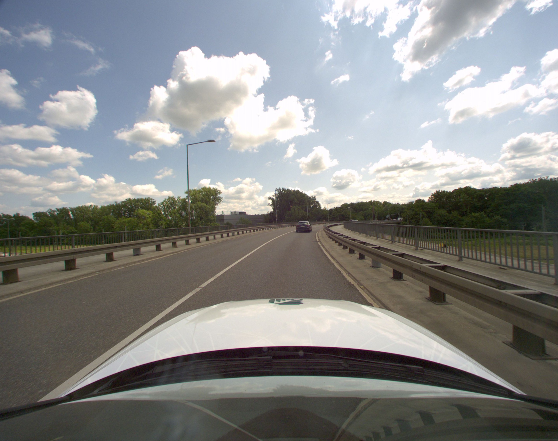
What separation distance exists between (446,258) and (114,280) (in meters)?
9.85

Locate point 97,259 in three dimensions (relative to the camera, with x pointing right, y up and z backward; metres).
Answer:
(-7.49, -1.60, -8.45)

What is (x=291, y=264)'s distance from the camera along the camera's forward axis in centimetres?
731

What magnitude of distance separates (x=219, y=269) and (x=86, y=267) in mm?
4233

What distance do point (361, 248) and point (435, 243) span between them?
322cm

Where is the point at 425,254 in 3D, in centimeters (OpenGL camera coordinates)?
(522, -126, -765)

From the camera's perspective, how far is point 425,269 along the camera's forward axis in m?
3.25

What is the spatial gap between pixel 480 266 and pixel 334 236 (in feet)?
22.2

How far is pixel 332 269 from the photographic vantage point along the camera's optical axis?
21.6 ft

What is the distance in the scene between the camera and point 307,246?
40.4ft

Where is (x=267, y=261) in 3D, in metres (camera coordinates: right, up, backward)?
(-0.56, -1.57, -7.77)

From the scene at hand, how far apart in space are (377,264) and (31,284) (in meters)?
8.82

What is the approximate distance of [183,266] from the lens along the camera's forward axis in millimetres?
7224

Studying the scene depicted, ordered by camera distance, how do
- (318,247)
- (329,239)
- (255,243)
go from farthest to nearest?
(329,239) → (255,243) → (318,247)

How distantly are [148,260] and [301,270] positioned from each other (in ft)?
20.5

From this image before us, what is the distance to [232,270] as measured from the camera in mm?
6452

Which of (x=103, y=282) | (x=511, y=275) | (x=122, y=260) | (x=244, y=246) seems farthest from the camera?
(x=244, y=246)

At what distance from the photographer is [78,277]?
5.77 metres

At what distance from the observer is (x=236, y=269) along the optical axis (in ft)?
21.8

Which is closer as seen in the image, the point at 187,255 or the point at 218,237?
the point at 187,255

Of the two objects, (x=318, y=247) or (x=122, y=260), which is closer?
(x=122, y=260)

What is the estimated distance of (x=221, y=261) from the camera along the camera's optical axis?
7.98 metres
